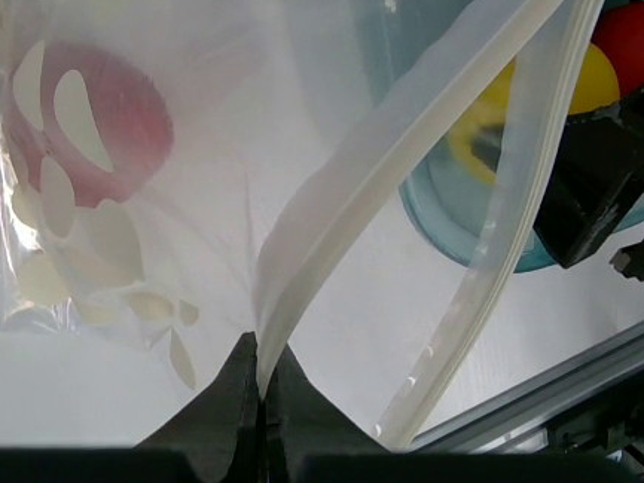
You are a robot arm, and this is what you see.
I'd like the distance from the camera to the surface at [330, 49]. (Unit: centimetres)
30.6 centimetres
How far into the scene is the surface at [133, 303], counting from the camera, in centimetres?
31.0 centimetres
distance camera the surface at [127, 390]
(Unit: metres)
0.336 metres
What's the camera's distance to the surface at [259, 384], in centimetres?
10.6 centimetres
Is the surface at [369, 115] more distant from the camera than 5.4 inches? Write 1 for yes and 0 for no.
1
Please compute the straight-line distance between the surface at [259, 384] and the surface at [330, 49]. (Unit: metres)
0.237 metres
